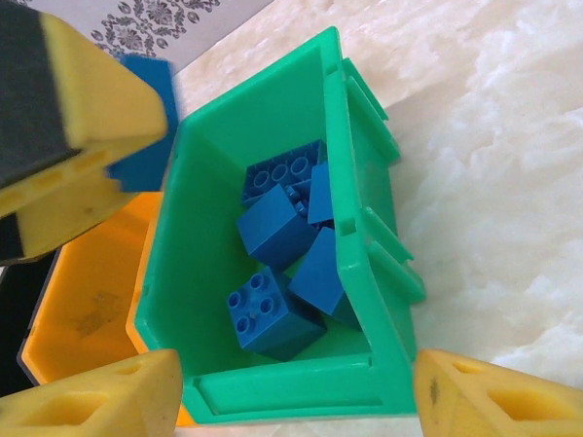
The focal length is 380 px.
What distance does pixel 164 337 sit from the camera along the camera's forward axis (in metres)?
0.184

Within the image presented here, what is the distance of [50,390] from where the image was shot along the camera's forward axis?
2.75 inches

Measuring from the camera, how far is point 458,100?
0.748 ft

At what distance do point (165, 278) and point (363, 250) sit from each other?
0.115 meters

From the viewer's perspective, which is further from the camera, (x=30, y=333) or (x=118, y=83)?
(x=30, y=333)

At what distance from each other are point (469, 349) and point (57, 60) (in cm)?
18.0

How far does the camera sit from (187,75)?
0.513 m

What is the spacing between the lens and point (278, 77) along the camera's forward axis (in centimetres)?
21.7

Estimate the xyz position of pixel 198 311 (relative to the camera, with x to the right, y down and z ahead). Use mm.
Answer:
(-50, 51, 207)

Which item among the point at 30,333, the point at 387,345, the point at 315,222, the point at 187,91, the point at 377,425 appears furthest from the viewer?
the point at 187,91

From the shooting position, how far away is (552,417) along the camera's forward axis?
0.214 feet

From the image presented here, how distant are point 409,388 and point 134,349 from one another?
23.4 centimetres

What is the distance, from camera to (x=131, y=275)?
1.045 ft

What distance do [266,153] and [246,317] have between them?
4.79 inches

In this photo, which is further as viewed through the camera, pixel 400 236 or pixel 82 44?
pixel 400 236

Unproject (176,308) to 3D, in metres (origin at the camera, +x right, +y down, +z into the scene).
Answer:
(-0.059, 0.046, 0.196)

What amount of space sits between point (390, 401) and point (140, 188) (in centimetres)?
12.8

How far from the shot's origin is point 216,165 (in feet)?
0.860

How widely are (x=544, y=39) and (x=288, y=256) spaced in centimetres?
19.1

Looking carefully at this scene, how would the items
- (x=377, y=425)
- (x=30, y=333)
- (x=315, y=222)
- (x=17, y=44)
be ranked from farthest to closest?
(x=30, y=333) → (x=315, y=222) → (x=377, y=425) → (x=17, y=44)

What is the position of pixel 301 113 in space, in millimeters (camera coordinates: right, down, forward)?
(6, -64, 235)

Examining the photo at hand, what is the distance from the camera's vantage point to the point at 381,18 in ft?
1.018
